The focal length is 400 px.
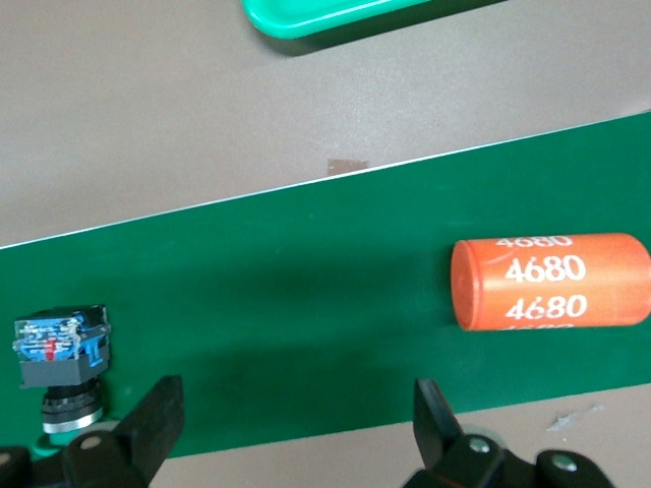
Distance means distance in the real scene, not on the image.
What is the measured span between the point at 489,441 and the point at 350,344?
12.4cm

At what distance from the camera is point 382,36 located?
26.7 cm

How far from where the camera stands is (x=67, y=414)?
0.219m

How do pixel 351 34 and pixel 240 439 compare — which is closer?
pixel 240 439

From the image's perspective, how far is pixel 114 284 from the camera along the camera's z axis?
0.228m

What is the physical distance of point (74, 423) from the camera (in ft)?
0.723

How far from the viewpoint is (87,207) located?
297 mm

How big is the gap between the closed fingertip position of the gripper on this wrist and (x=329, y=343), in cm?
6.3

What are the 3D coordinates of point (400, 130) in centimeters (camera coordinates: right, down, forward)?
(5.1, -8.1, 27.6)

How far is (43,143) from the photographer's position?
29.2 cm

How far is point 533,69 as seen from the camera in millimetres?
265

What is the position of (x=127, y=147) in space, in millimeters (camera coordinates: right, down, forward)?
(-148, -72, 289)

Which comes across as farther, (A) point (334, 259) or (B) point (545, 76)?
(B) point (545, 76)

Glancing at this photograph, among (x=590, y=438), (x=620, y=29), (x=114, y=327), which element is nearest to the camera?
(x=114, y=327)

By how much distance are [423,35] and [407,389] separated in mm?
231

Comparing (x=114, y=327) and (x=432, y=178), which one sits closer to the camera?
(x=432, y=178)

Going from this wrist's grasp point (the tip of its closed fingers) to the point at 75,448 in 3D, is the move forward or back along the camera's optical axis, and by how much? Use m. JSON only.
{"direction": "back", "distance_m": 0.062}

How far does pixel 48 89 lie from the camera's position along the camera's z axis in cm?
28.6

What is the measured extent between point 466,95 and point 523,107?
4.0cm

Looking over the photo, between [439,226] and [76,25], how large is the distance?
0.288 meters

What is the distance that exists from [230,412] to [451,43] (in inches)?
10.96

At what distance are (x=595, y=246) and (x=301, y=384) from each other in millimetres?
169

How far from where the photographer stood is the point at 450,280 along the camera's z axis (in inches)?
8.51

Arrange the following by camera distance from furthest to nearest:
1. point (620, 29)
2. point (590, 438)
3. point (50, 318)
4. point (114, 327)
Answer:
1. point (590, 438)
2. point (620, 29)
3. point (114, 327)
4. point (50, 318)

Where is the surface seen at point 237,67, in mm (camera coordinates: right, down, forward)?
(-64, -126, 276)

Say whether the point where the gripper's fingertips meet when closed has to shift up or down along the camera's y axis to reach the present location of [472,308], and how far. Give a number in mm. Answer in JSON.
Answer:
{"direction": "up", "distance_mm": 31}

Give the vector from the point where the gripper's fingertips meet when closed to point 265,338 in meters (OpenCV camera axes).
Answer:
(-0.025, -0.006, 0.063)
